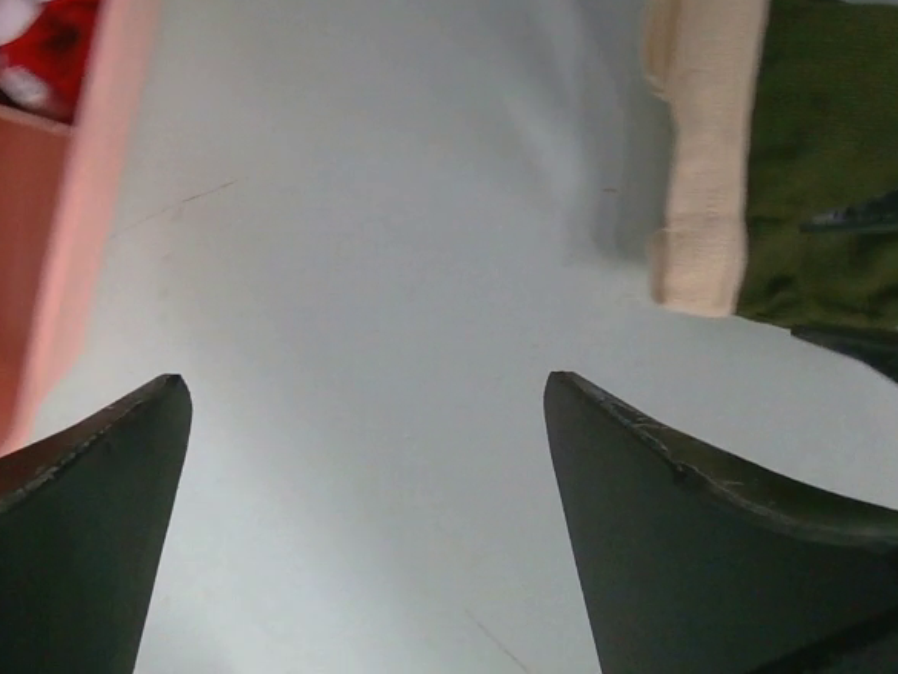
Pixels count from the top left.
Prompt: How far must the fingertips go to be at the cloth @ column 829, row 94, in cm? Digits only.
Response: 27.8

